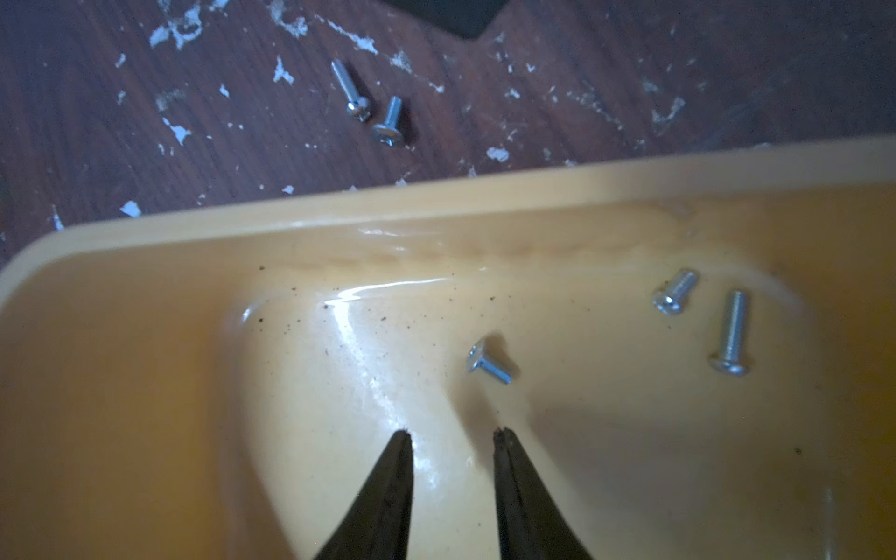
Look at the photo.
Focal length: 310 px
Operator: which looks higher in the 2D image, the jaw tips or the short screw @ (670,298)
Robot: The short screw @ (670,298).
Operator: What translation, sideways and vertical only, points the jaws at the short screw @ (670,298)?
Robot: 6.9 cm right, then 3.8 cm up.
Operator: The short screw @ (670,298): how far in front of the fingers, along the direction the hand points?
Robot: 2.3 cm.
